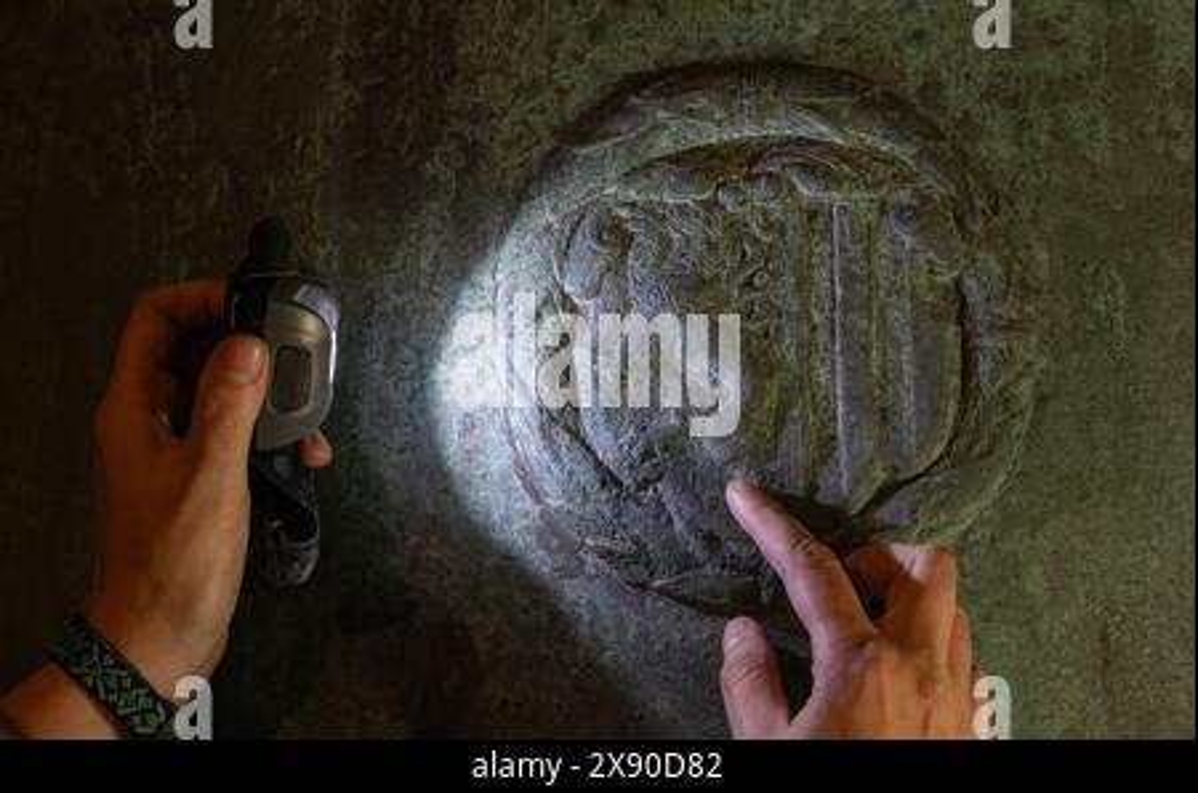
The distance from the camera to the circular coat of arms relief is 83cm.
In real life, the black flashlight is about 15cm long.
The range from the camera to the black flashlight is 79cm.
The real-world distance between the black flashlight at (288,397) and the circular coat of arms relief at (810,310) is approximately 23cm.
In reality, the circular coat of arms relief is 23cm wide.
